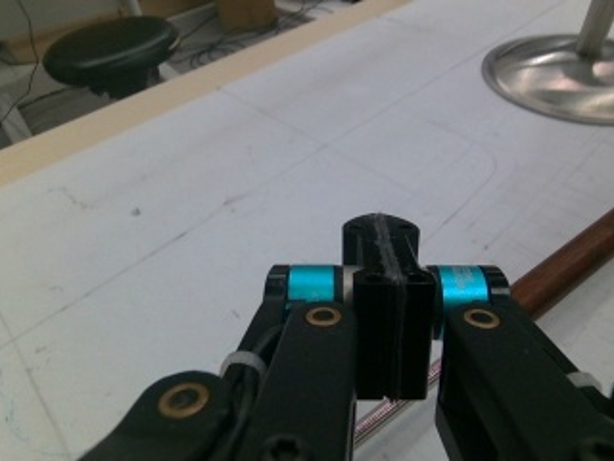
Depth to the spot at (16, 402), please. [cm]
17.6 centimeters.

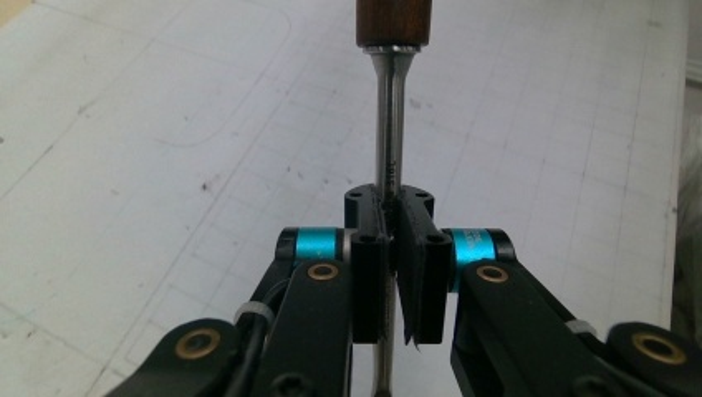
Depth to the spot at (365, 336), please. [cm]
8.3 centimeters.

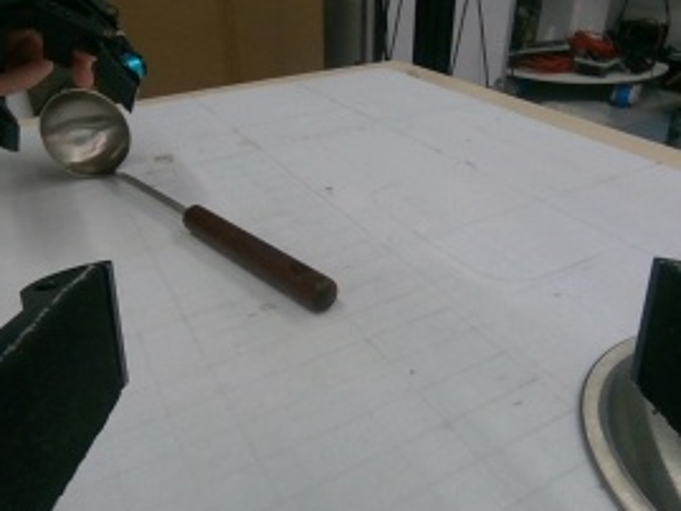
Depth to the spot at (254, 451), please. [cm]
20.2 centimeters.

